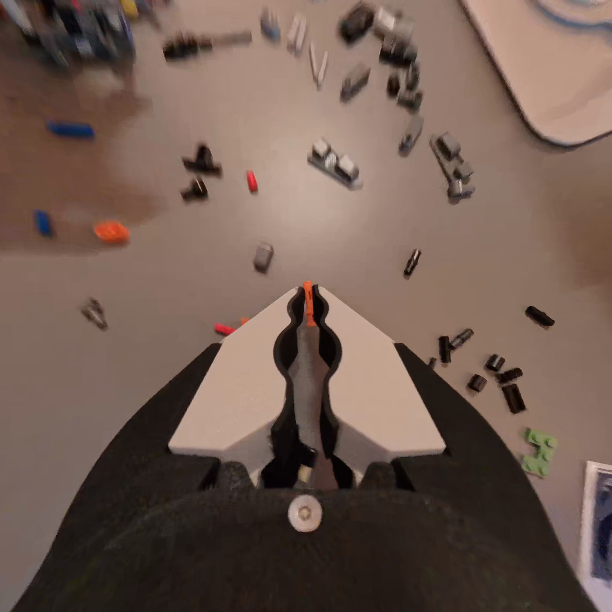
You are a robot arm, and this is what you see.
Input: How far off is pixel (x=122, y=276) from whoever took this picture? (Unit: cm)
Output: Roughly 17.3cm from the viewpoint.
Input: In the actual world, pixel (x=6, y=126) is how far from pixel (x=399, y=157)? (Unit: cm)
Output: It comes to 24.9cm.
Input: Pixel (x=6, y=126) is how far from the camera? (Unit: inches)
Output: The depth is 7.3in.
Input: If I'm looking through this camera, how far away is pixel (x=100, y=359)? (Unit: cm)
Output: Around 16.5cm.
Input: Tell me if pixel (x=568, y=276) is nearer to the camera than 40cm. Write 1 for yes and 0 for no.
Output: 1
